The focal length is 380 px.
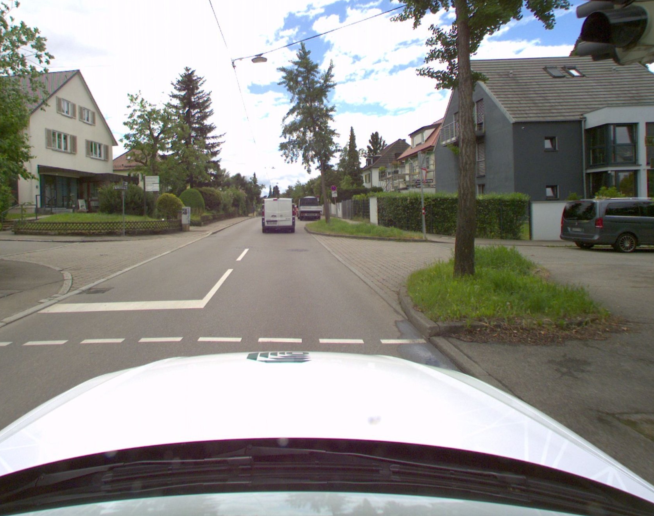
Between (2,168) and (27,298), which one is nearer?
(27,298)

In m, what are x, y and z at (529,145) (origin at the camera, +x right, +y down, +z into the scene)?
(11.29, -6.46, 22.81)

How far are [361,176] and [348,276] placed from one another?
167 feet

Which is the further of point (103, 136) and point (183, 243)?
point (103, 136)

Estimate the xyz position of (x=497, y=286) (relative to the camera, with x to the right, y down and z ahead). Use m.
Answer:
(2.28, 0.35, 5.71)

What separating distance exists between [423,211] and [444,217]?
246 centimetres

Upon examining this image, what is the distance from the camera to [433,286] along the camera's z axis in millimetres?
5724

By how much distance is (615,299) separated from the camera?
241 inches

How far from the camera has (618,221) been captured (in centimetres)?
1470

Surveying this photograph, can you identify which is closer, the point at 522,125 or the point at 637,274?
the point at 637,274

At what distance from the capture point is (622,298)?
6.18 metres

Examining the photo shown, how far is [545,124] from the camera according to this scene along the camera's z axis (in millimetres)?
22790

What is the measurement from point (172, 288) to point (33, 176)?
4659 millimetres

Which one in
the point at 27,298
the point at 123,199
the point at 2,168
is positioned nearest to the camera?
the point at 27,298

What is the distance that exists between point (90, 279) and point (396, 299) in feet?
20.9

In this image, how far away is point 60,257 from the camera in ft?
35.6

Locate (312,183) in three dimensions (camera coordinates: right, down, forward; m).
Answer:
(-2.53, -11.64, 59.18)

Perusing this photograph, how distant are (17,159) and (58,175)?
20613 millimetres

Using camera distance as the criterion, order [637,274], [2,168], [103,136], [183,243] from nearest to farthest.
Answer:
[2,168] → [637,274] → [183,243] → [103,136]

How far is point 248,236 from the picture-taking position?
17.8 metres

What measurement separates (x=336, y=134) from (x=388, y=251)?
38.8 feet

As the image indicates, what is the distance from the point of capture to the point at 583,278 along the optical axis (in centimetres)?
816

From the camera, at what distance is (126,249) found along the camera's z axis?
13129 mm
